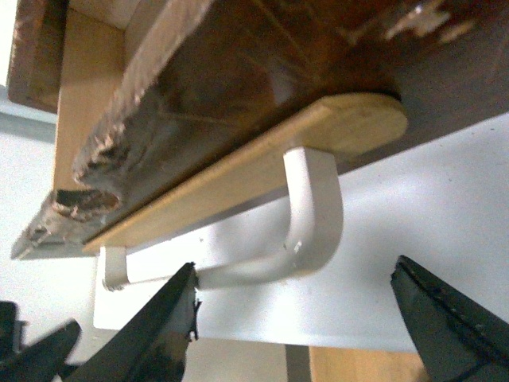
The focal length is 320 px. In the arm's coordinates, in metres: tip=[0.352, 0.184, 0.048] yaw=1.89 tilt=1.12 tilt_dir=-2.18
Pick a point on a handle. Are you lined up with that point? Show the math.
Handle: pixel (313, 216)
Where the gripper would land, going straight down: (279, 265)
Gap right in the image ~ 0.029 m
Gap up in the image ~ 0.009 m
Image right, in the arm's axes = (cos(yaw), sin(yaw)) = (cos(1.89), sin(1.89)) = (-0.314, 0.949)
Image up, in the arm's axes = (-sin(yaw), cos(yaw)) = (-0.949, -0.314)
Move = gap right * image right + gap up * image up = 0.029 * (-0.314, 0.949) + 0.009 * (-0.949, -0.314) = (-0.018, 0.025) m
New position = tip + move = (0.352, 0.184) + (-0.018, 0.025) = (0.334, 0.209) m
Length of the move = sqrt((-0.018)**2 + 0.025**2) = 0.031 m
Lined up (within 0.02 m)? 0.031 >= 0.02, so no
